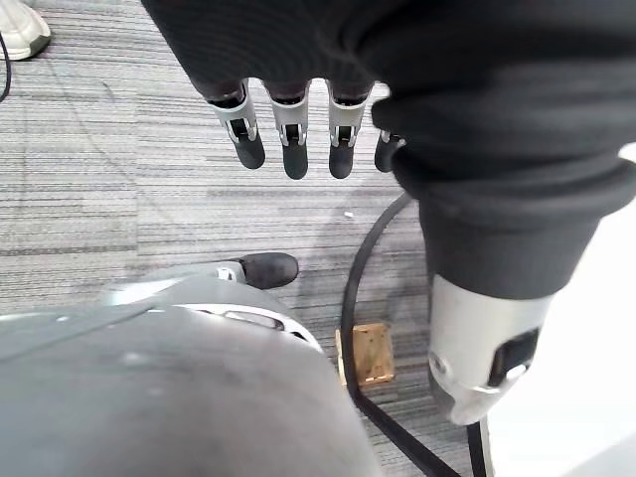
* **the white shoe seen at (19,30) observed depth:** 53 centimeters
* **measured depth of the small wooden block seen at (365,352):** 57 centimeters
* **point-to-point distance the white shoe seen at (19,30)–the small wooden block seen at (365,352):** 87 centimeters
